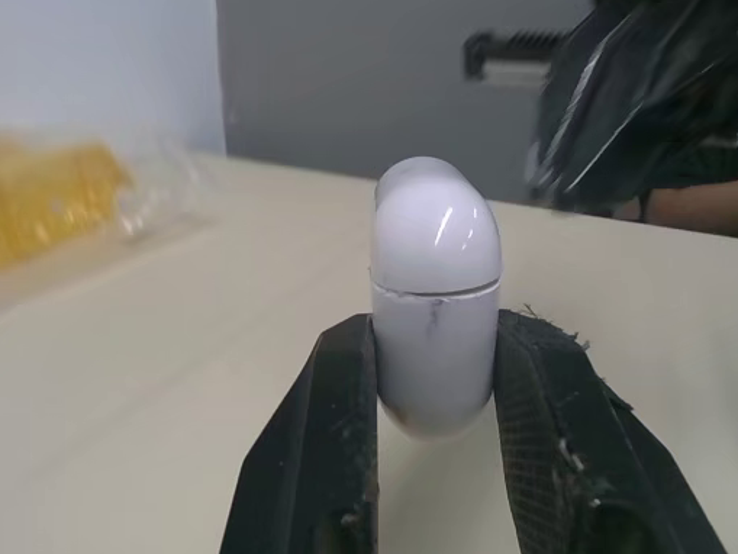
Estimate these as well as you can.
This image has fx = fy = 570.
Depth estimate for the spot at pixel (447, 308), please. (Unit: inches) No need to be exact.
The depth is 3 in.

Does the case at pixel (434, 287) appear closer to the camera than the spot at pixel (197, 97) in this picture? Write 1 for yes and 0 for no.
1

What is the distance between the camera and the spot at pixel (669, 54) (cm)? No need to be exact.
The depth is 10 cm.

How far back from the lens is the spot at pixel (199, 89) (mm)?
Maybe 800 mm.

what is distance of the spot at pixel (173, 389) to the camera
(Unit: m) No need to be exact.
The spot at pixel (173, 389) sits about 0.30 m away.

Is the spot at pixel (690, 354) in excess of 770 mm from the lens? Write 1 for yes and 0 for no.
0

